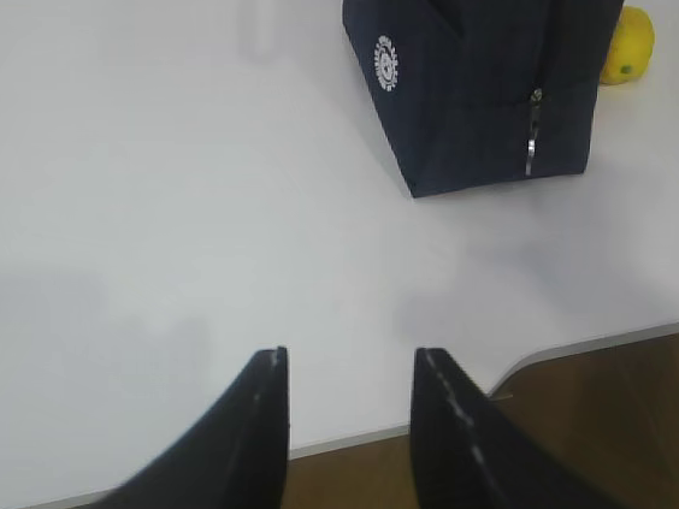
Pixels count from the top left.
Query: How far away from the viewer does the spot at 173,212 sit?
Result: Looking through the camera, the spot at 173,212 is about 17 inches away.
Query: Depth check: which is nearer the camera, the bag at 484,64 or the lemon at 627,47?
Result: Between the lemon at 627,47 and the bag at 484,64, the nearer to the camera turns out to be the bag.
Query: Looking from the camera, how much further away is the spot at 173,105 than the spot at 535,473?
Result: The spot at 173,105 is more remote from the camera than the spot at 535,473 by 16 inches.
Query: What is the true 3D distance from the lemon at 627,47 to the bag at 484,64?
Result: Between the lemon at 627,47 and the bag at 484,64, the distance is 8 inches.
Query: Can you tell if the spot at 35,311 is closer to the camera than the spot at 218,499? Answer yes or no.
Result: no
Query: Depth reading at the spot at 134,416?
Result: From the viewpoint of this photo, the spot at 134,416 is 14 inches away.
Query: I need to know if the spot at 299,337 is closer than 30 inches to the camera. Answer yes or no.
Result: yes
